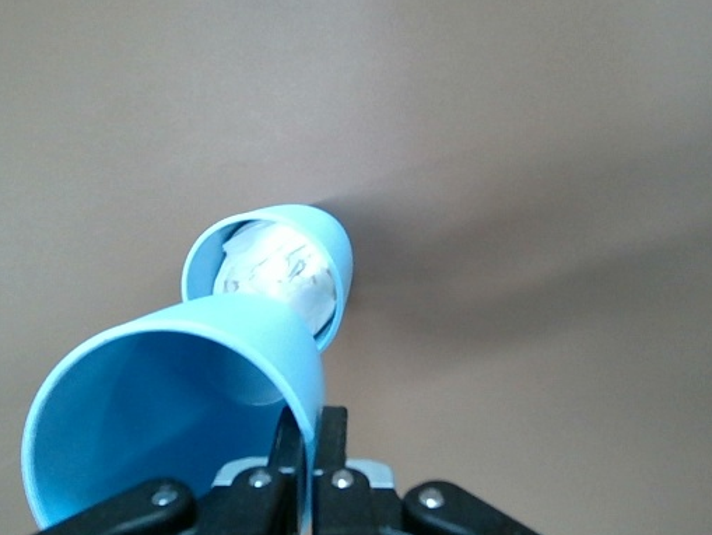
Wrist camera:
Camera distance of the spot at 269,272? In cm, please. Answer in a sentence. That's 26.7 cm.
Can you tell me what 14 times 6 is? 14 times 6 is 84.
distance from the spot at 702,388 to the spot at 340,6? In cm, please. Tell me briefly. Roughly 32.4 cm.
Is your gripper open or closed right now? My gripper is nearly closed, with its fingers pinching the rim of a light blue cup.
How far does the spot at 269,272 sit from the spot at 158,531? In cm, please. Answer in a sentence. My estimate is 17.0 cm.
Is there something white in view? Yes, there is something white and crumpled-looking in view.
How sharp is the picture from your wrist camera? Slightly soft and grainy, but clear enough.
